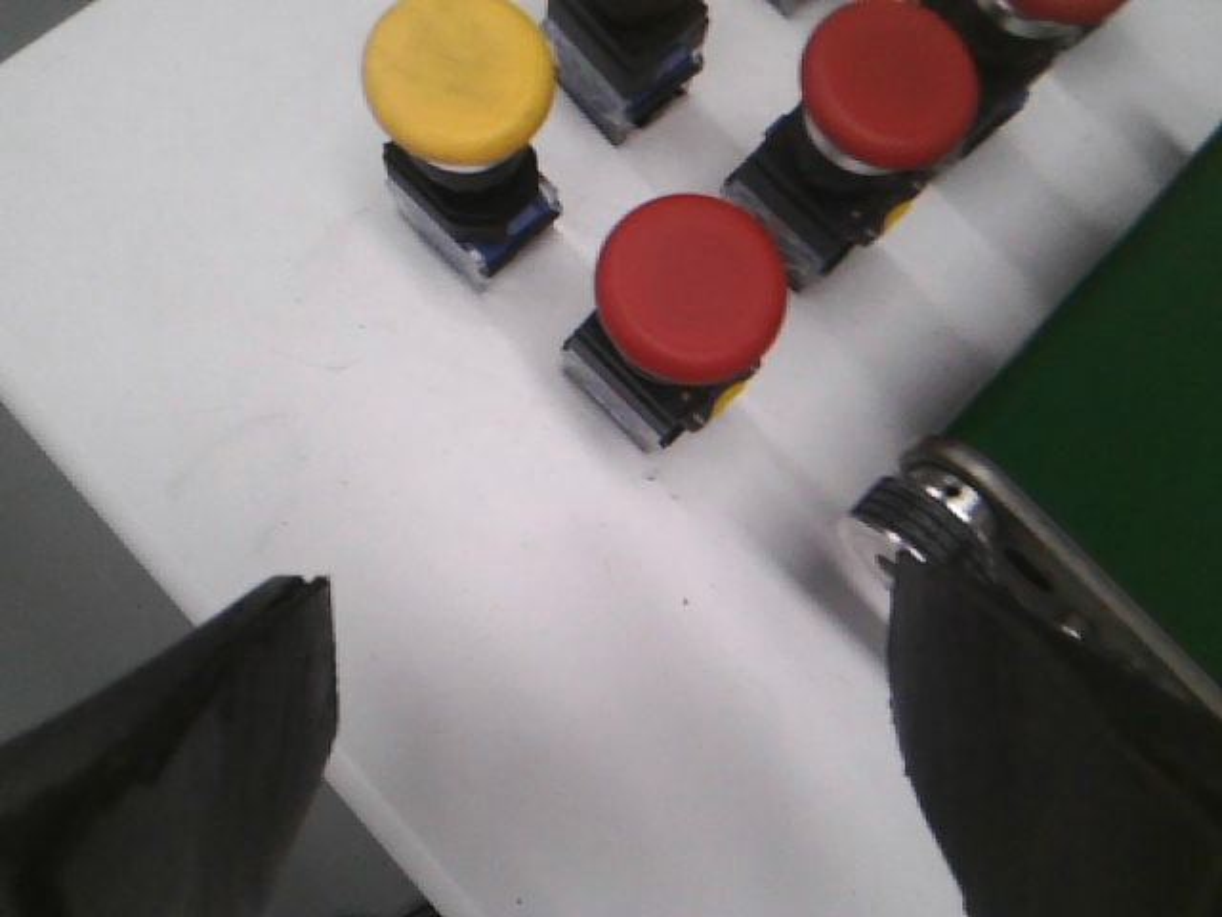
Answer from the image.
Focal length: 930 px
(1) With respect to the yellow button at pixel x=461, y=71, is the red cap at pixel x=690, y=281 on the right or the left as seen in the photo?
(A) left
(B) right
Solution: B
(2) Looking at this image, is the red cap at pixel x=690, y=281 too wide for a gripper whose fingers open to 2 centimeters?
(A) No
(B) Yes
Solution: B
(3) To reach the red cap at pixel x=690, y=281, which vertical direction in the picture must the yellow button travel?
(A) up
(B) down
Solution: B
